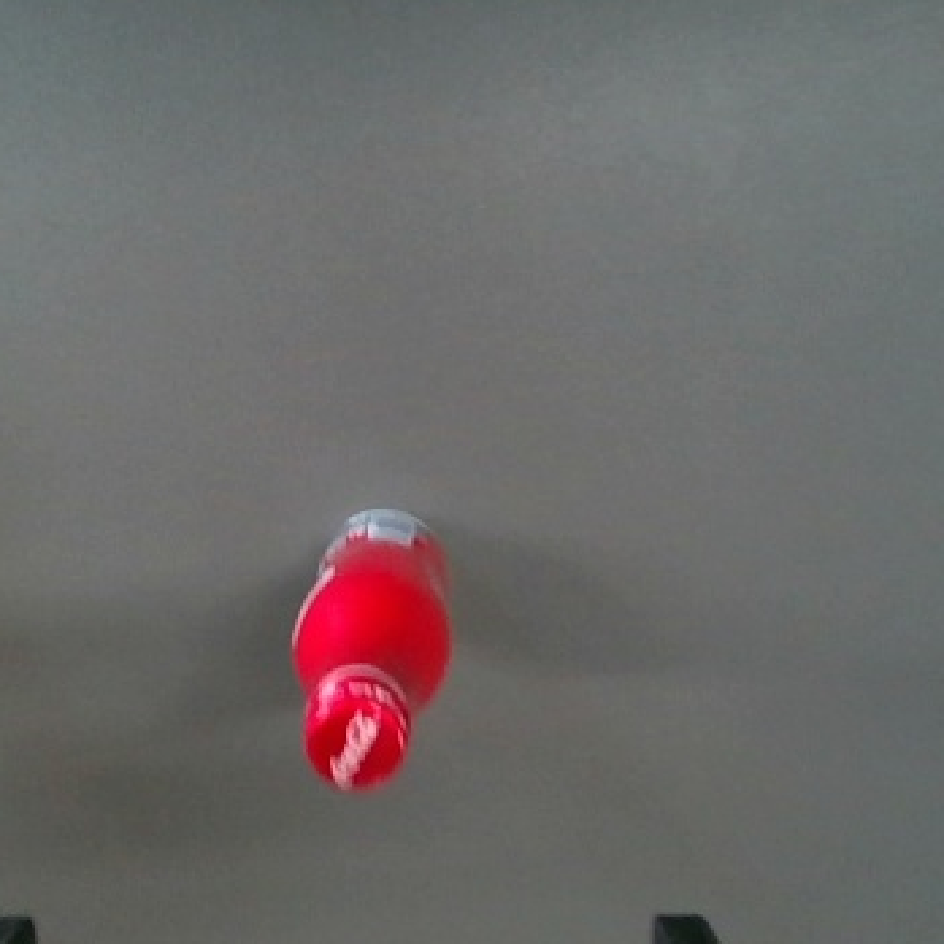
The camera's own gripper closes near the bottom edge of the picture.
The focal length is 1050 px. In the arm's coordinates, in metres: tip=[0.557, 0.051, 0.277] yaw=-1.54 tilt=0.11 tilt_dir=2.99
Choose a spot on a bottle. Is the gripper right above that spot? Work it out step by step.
Bottle: pixel (371, 642)
Where the gripper would land: (372, 671)
Error right in the image ≈ -0.002 m
Error up in the image ≈ 0.002 m
Image right, in the arm's axes = (cos(yaw), sin(yaw)) = (cos(-1.54), sin(-1.54)) = (0.031, -1.000)
Image up, in the arm's axes = (-sin(yaw), cos(yaw)) = (1.000, 0.031)
Move = error right × image right + error up × image up = -0.002 × (0.031, -1.000) + 0.002 × (1.000, 0.031) = (0.002, 0.002) m
Target = tip + move = (0.557, 0.051) + (0.002, 0.002) = (0.559, 0.053) m
Distance to move = √(0.002² + 0.002²) = 0.003 m
Lined up (within 0.02 m)? 0.003 < 0.02, so yes
